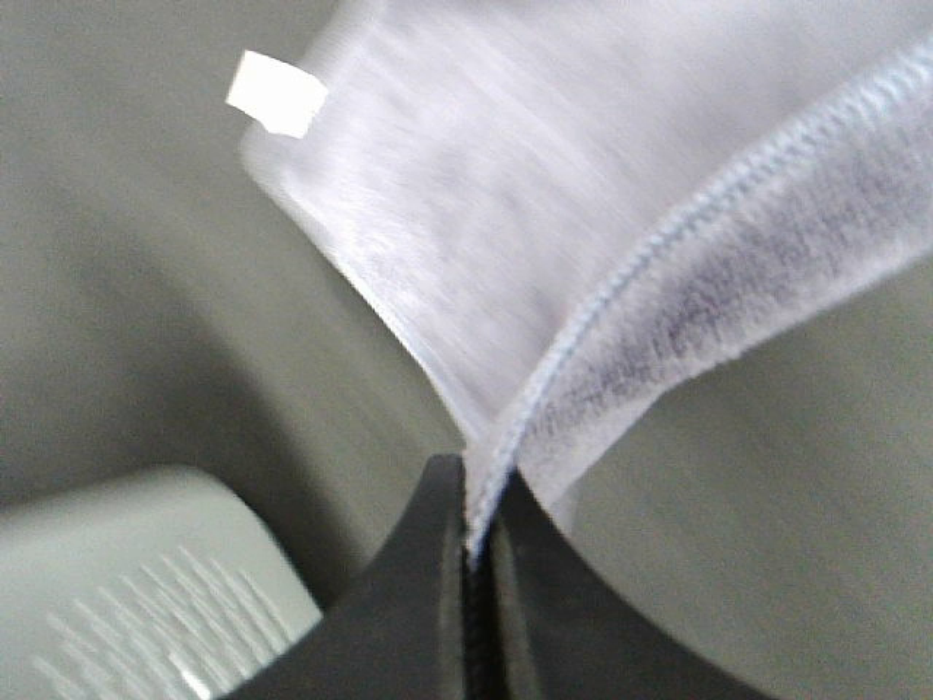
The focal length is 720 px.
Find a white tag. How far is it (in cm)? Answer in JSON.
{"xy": [279, 91], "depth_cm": 32.2}
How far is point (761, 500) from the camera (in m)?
0.273
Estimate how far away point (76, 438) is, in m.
0.369
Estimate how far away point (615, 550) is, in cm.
29.1
